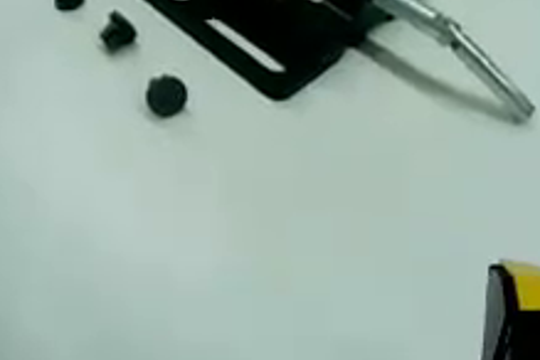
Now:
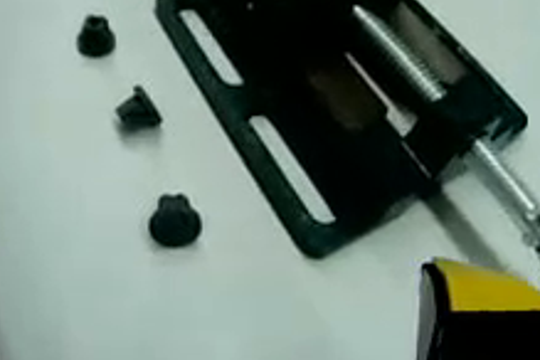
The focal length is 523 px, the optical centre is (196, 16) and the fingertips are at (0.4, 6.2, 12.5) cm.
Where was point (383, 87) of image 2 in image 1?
out of view
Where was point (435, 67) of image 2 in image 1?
out of view
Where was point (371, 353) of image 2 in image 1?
[343, 162]
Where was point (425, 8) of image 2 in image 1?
out of view
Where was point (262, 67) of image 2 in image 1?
out of view
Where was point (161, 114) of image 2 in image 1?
[135, 29]
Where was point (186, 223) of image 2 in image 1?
[175, 91]
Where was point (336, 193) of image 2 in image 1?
[280, 51]
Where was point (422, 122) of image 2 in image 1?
out of view
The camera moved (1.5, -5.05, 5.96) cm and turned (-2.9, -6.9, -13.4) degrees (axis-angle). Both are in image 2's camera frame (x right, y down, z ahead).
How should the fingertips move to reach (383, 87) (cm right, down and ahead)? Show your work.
In image 1: out of view, so can't triangulate
Estimated depth: about 20.9 cm
Right of the camera: about 7.8 cm
Down from the camera: about 3.0 cm
Offset = (right, down, depth) - fingertips = (7.8, 3.0, 20.9) - (0.4, 6.2, 12.5) = (7.4, -3.2, 8.4) cm
Would closing now pinch that exact spot? no
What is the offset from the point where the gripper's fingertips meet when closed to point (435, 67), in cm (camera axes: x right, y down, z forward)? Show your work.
In image 1: out of view, so can't triangulate
Estimated depth: about 21.4 cm
Right of the camera: about 10.5 cm
Down from the camera: about 2.2 cm
Offset = (right, down, depth) - fingertips = (10.5, 2.2, 21.4) - (0.4, 6.2, 12.5) = (10.1, -4.0, 8.9) cm
Would closing now pinch that exact spot? no
